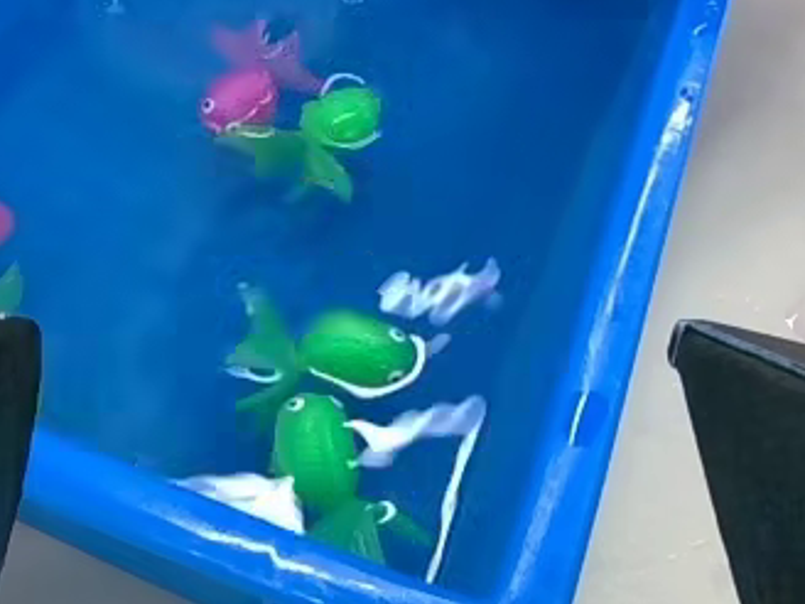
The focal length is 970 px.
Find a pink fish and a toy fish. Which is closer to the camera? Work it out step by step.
Pink fish: pixel (244, 96), depth ~ 23.5 cm
Toy fish: pixel (369, 357), depth ~ 19.9 cm
Comparison: 19.9 < 23.5
Closer to the camera: toy fish
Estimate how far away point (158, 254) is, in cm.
21.8
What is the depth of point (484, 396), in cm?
20.3
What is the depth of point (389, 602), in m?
0.121
